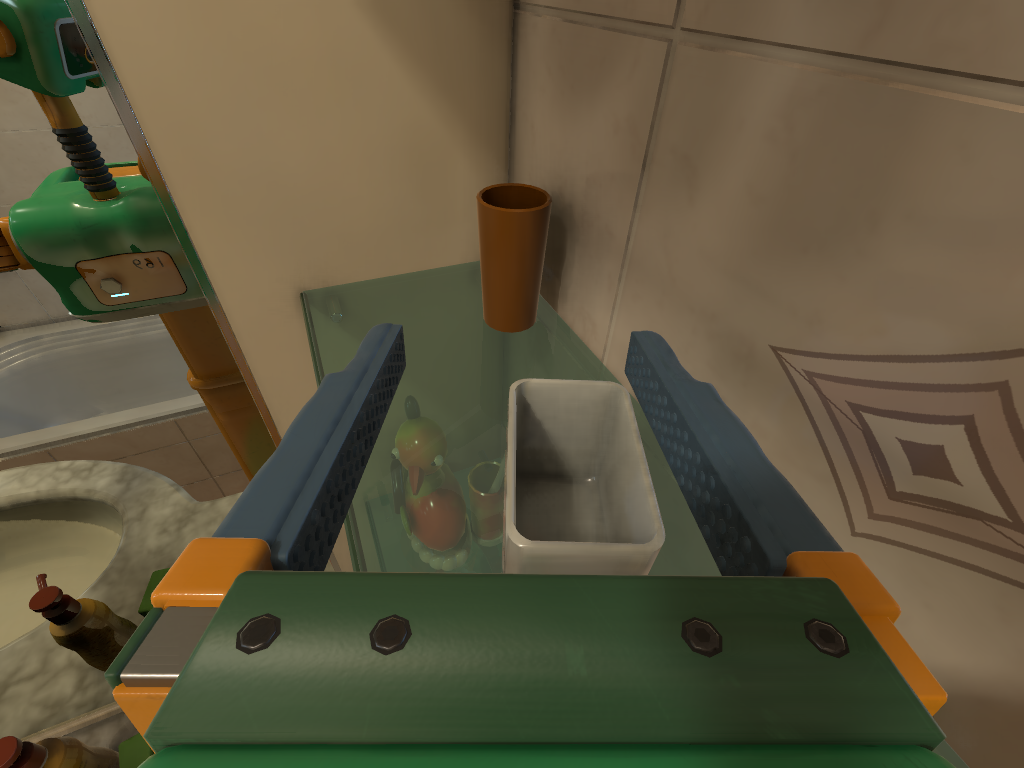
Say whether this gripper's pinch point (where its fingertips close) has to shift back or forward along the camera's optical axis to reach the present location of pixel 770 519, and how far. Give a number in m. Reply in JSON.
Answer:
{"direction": "back", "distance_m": 0.082}

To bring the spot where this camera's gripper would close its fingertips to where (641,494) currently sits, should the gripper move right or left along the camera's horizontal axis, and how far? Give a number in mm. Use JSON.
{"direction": "right", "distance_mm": 43}

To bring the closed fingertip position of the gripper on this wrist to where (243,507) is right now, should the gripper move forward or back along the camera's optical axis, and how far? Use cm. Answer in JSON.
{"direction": "back", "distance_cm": 8.4}

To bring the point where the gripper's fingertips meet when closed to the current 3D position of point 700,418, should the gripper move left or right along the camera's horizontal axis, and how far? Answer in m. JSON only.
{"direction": "right", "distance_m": 0.045}

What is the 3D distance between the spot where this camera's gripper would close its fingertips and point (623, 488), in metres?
0.072

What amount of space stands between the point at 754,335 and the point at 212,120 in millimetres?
329

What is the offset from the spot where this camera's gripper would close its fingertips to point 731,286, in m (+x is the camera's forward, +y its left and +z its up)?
(0.035, -0.095, 0.030)

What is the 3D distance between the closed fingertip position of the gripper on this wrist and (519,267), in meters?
0.145

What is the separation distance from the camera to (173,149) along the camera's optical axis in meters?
0.282

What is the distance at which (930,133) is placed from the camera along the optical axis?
0.128 metres

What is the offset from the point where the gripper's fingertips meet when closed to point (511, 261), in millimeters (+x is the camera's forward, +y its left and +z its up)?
(127, 2, 66)

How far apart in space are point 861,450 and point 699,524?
0.104 meters

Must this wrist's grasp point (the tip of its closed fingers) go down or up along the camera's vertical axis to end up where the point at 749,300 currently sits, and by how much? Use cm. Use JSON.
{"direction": "up", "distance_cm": 2.3}

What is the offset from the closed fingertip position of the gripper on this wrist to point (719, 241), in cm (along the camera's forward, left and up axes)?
(3.5, -8.9, 5.0)

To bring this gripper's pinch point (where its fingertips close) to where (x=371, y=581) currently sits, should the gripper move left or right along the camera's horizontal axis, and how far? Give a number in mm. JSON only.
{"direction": "left", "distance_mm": 20}

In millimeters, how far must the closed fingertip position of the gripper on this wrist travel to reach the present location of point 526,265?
146

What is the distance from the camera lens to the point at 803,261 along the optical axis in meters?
0.170

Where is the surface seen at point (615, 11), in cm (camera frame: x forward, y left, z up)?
(22.5, -5.1, 18.2)

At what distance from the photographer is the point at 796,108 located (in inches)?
6.24

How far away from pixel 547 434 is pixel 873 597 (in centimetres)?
15.0
